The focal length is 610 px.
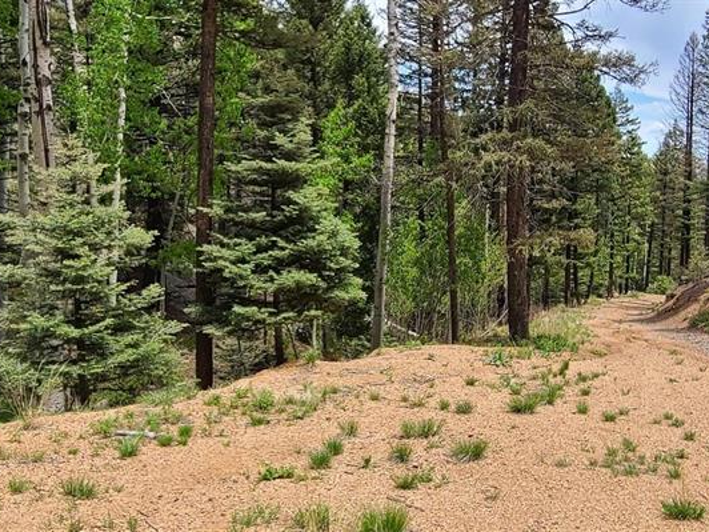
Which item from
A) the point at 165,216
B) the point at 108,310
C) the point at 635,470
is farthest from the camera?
the point at 165,216

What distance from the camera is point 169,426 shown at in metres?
5.77

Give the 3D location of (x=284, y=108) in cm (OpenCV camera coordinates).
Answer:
(-223, -501, 1963)

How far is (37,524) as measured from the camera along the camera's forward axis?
11.6ft

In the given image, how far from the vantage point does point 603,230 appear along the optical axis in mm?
39258

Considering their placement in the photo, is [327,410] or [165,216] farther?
[165,216]

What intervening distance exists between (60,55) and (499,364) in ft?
43.3

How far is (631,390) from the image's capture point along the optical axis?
721 cm

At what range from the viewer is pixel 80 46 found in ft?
40.1

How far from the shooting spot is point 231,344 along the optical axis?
44.5 ft

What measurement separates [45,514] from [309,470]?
69.0 inches

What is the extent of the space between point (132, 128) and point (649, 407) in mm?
11801

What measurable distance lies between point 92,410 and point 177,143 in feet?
26.6

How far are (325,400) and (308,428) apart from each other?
1.03 m

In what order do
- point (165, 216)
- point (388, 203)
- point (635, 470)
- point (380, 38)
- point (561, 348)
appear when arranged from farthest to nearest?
point (380, 38), point (165, 216), point (388, 203), point (561, 348), point (635, 470)

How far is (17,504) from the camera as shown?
383 cm

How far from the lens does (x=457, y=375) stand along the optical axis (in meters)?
7.94

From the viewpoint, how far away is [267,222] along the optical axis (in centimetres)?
1069

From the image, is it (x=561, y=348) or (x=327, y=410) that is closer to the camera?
(x=327, y=410)

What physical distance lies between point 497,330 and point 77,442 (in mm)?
11791

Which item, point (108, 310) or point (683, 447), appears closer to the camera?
point (683, 447)

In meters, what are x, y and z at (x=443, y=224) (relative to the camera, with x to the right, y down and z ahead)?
(2.44, -1.13, 16.82)

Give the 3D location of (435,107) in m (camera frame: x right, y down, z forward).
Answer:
(2.14, -4.20, 16.23)
